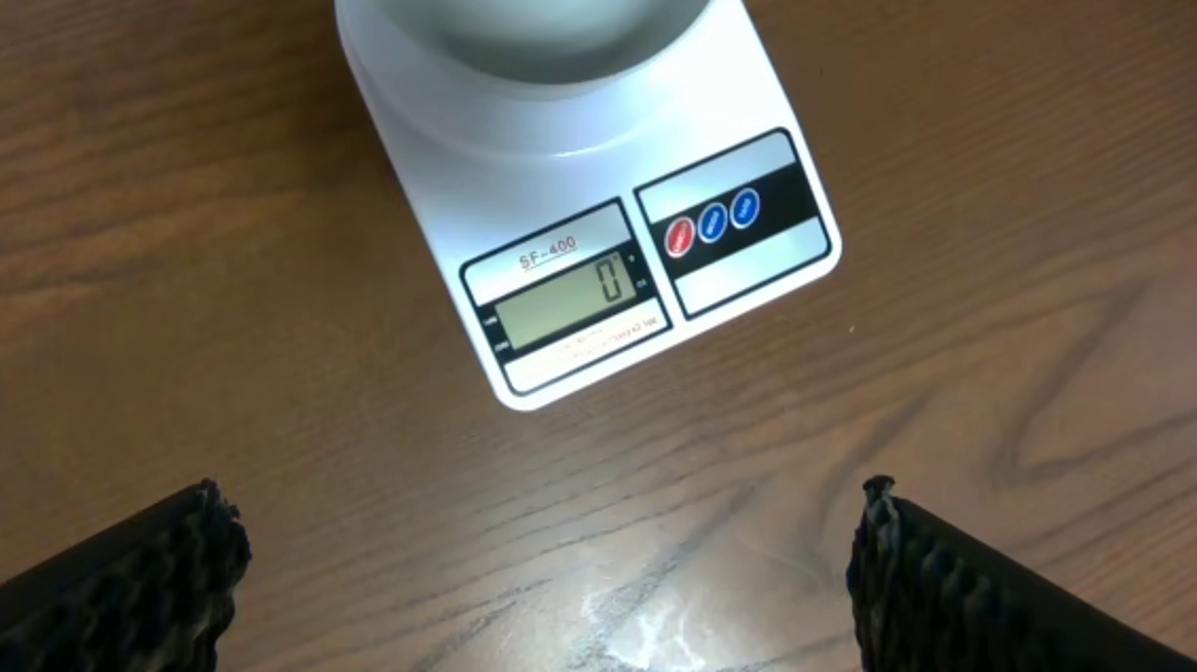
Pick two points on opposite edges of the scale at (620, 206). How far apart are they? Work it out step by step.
Real size ~ 15.0 cm
Edges: (403, 183), (753, 29)
Apparent size = sqrt((753 - 403)**2 + (183 - 29)**2) = 382 px
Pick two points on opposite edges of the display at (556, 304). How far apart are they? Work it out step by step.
Real size ~ 5.2 cm
Edges: (503, 328), (627, 273)
Apparent size = sqrt((627 - 503)**2 + (328 - 273)**2) = 136 px
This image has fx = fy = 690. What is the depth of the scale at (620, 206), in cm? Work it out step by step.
Distance = focal length * real size / apparent size = 690 * 15.0 / 382 = 27.1 cm
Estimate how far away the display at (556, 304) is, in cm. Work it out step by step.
Distance = focal length * real size / apparent size = 690 * 5.2 / 136 = 26.4 cm
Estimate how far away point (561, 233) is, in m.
0.26
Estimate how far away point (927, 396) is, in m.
0.29
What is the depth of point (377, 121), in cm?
25.5
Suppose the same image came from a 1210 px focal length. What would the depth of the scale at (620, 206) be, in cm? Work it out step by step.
Distance = focal length * real size / apparent size = 1210 * 15.0 / 382 = 47.5 cm
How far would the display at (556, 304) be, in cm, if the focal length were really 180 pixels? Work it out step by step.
Distance = focal length * real size / apparent size = 180 * 5.2 / 136 = 6.9 cm
